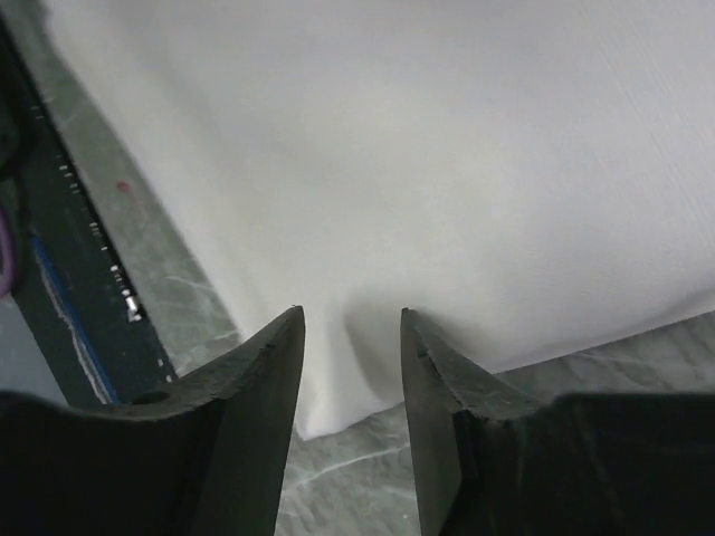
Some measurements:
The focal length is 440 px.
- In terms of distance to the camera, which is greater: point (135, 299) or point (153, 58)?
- Point (135, 299).
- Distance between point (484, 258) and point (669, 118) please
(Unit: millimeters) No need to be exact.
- Around 65 millimeters.
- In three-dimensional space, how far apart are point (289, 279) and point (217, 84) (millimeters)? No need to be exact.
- Around 91 millimeters.
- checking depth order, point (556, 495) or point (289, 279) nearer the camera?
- Point (556, 495).
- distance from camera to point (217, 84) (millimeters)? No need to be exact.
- Around 190 millimeters.
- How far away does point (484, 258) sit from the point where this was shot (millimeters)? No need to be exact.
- Around 150 millimeters.
